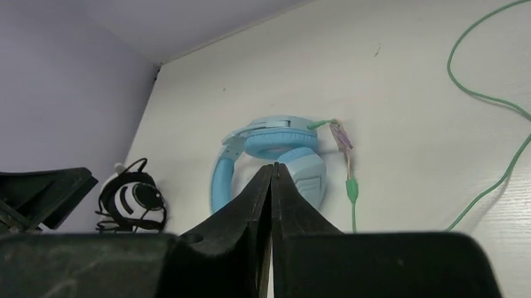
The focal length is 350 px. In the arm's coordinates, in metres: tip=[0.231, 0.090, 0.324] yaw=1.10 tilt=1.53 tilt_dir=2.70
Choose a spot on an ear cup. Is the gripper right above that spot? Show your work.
Ear cup: pixel (267, 145)
Spot straight below the gripper: (453, 291)
Error right in the picture ≈ -0.171 m
Error up in the picture ≈ 0.193 m
Picture right, in the arm's axes = (cos(yaw), sin(yaw)) = (cos(1.10), sin(1.10)) = (0.454, 0.891)
Picture up, in the arm's axes = (-sin(yaw), cos(yaw)) = (-0.891, 0.454)
Move = error right · picture right + error up · picture up = -0.171 · (0.454, 0.891) + 0.193 · (-0.891, 0.454) = (-0.250, -0.065) m
Target = tip + move = (0.231, 0.090) + (-0.250, -0.065) = (-0.019, 0.025) m
Length of the move = √((-0.250)² + (-0.065)²) = 0.258 m
Lined up (within 0.02 m)? 0.258 ≥ 0.02, so no
